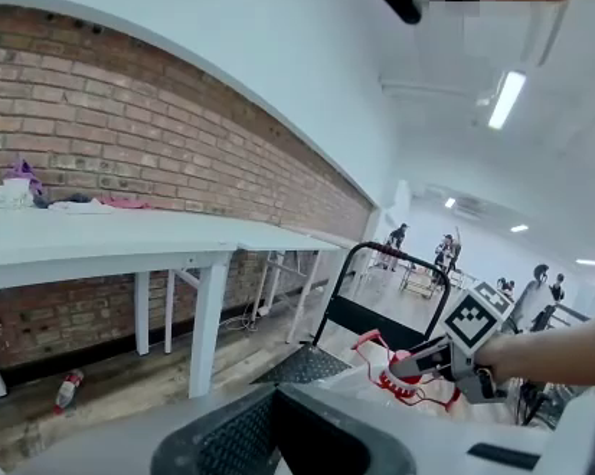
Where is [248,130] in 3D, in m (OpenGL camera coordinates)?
(-0.270, 0.635, -1.226)

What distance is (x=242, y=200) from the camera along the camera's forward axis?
1.337 m

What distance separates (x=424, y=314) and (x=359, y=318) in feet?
8.646

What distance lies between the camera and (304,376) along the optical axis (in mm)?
868

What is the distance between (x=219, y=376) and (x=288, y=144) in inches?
61.74

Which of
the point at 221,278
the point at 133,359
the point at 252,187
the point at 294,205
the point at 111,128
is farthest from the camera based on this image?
the point at 294,205

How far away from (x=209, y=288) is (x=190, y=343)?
0.825 meters

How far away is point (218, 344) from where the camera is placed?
1150 millimetres

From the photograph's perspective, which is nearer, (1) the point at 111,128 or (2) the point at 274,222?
(1) the point at 111,128

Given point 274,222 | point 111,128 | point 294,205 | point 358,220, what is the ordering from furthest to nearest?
point 358,220, point 294,205, point 274,222, point 111,128

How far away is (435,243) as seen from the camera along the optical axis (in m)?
5.186

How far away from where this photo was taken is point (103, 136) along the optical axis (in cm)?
61.8

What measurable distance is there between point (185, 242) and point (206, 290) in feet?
0.566

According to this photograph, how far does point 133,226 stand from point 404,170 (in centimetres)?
427.1

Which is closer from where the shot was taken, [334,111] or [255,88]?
[255,88]

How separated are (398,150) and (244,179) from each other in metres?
3.619

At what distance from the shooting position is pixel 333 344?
153.3 centimetres

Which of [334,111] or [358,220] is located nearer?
[334,111]

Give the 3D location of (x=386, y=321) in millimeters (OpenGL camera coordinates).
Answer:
(424, -376, -932)

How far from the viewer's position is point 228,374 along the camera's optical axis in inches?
36.68

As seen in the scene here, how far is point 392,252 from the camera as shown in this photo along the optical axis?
1008mm

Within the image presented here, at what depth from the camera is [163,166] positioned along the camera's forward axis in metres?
0.864

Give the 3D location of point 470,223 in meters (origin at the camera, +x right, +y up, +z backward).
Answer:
(4.237, 0.496, -4.771)
